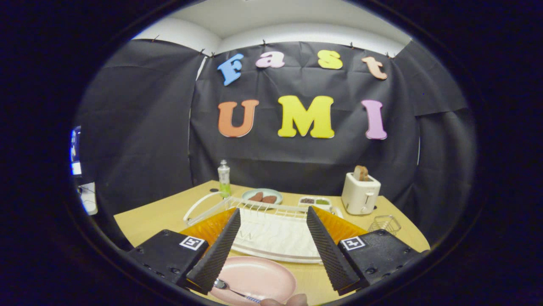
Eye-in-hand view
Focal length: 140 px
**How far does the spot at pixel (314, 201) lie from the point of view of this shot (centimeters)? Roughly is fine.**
60

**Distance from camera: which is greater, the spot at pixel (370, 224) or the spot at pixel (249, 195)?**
spot at pixel (249, 195)

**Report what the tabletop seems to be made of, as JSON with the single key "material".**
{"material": "wood"}

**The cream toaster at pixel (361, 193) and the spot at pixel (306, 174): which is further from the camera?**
spot at pixel (306, 174)

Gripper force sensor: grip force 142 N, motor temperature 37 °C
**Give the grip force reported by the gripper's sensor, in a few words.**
142 N

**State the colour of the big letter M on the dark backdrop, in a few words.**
yellow

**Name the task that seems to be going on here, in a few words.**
handling dishes at a table

